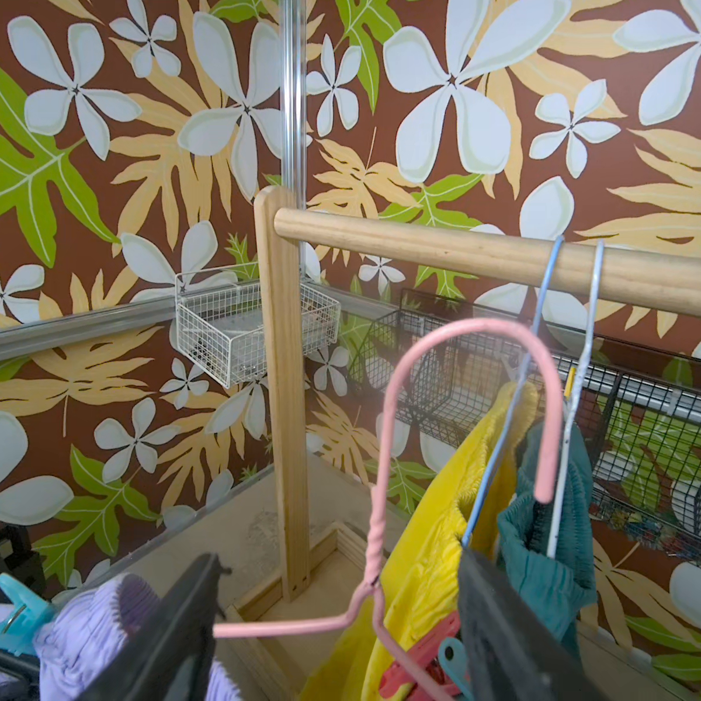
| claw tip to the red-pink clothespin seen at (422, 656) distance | 13.3 cm. |
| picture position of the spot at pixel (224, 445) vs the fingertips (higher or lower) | Higher. |
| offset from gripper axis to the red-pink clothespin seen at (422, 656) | Right 4.0 cm and down 11.8 cm. |
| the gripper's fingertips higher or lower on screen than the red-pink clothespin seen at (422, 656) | Higher. |
